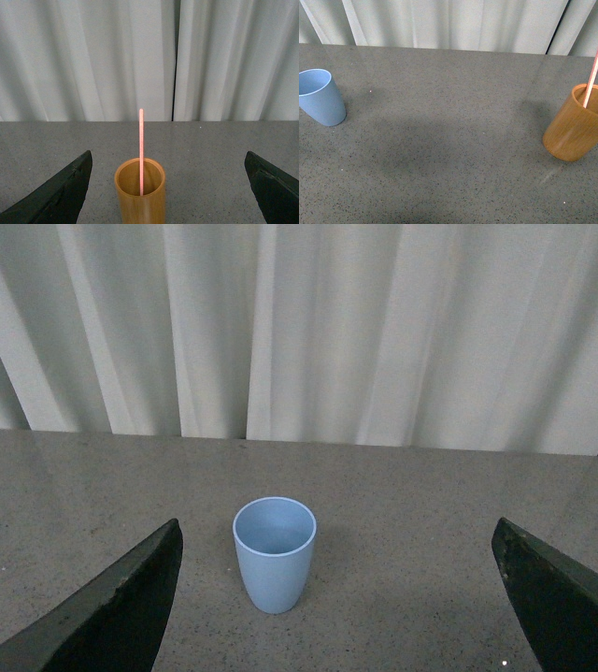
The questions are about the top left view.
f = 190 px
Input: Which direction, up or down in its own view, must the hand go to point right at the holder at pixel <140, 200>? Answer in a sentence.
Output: For the jaws to point directly at the holder at pixel <140, 200>, the camera frame direction is down.
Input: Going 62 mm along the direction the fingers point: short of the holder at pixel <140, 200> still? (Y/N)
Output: Y
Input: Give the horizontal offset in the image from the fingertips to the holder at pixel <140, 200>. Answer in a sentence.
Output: For the fingers to line up with the holder at pixel <140, 200>, the hand should shift 21 mm to the left.
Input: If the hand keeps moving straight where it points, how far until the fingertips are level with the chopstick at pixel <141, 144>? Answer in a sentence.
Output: In the pointing direction, the distance still to close between the jaws and the chopstick at pixel <141, 144> is 169 mm.
